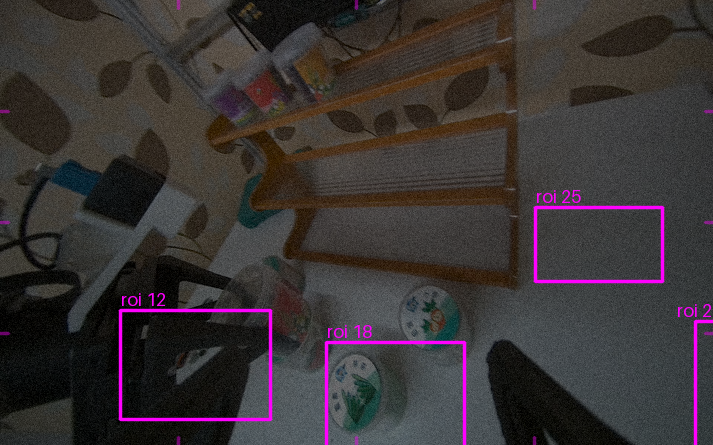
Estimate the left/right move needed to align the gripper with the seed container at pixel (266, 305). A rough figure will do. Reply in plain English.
To be in line with the seed container at pixel (266, 305), the fingertips should slide 77 mm left.

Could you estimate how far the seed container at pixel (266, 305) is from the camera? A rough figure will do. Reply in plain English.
The image puts the seed container at pixel (266, 305) at a depth of 198 mm.

